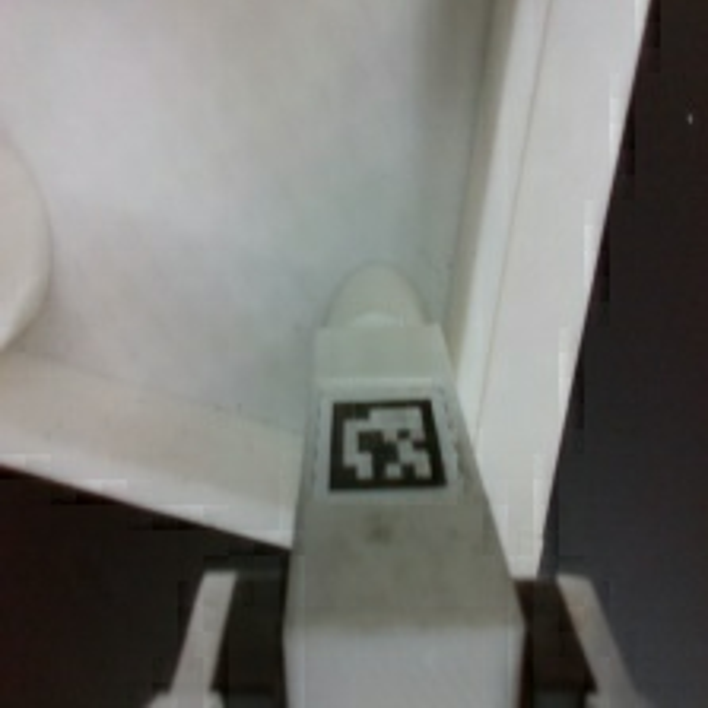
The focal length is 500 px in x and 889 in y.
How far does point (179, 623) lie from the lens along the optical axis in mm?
178

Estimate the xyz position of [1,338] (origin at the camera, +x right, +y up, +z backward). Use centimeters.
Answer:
(-9.6, 0.2, -13.9)

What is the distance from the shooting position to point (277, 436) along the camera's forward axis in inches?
6.18

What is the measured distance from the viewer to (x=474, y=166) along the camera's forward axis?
134mm

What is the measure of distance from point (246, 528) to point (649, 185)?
124 mm

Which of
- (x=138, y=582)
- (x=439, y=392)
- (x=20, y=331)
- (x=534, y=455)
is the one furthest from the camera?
(x=138, y=582)

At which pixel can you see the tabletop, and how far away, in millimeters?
(223, 284), 151 millimeters

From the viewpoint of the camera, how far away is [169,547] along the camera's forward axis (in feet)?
0.564

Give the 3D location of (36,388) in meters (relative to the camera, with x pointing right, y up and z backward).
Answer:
(-0.091, -0.006, -0.146)

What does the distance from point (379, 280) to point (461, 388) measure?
32 millimetres

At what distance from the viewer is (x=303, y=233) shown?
14.7cm

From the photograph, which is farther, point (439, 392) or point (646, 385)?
point (646, 385)

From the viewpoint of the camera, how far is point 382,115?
0.139 m

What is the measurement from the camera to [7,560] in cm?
17.6

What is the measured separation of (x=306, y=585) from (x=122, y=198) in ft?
0.359

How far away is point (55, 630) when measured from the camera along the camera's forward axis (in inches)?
7.14

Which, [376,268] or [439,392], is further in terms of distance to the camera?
[376,268]

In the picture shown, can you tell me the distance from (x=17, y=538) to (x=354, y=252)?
0.130 m
